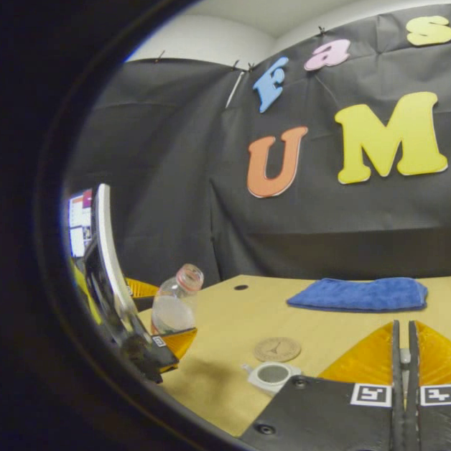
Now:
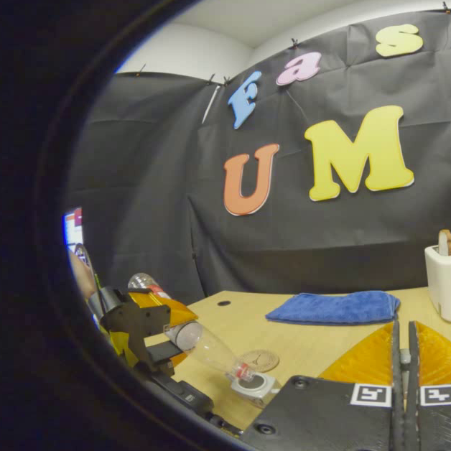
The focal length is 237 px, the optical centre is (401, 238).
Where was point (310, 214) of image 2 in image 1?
[338, 197]
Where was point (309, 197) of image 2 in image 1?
[337, 179]
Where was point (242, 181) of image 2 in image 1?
[267, 163]
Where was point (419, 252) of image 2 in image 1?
[450, 239]
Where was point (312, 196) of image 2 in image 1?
[341, 179]
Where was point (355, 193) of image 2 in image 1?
[386, 177]
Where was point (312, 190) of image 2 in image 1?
[341, 173]
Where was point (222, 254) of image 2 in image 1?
[243, 237]
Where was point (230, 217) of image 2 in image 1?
[253, 199]
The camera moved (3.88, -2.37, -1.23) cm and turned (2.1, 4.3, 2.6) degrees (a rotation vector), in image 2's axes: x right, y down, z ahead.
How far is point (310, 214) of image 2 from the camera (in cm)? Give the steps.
Match in image 1: (338, 197)
Lens distortion: too large to triangulate
Estimated depth ≈ 79.9 cm
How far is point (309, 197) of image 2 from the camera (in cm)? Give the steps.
Match in image 1: (337, 179)
Lens distortion: too large to triangulate
Estimated depth ≈ 79.9 cm
